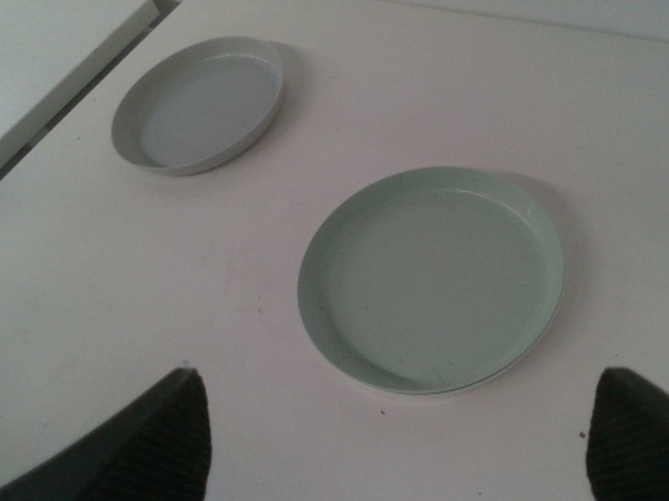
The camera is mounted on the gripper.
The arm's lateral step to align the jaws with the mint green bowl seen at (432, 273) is 39 mm to the right.
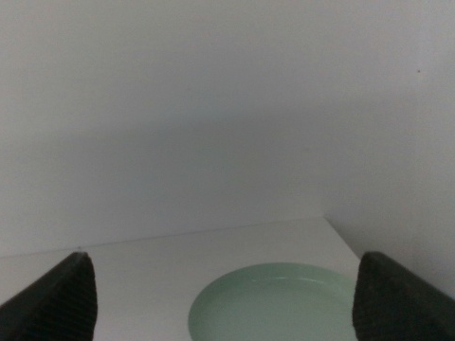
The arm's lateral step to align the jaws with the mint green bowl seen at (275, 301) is 73 mm to the right.
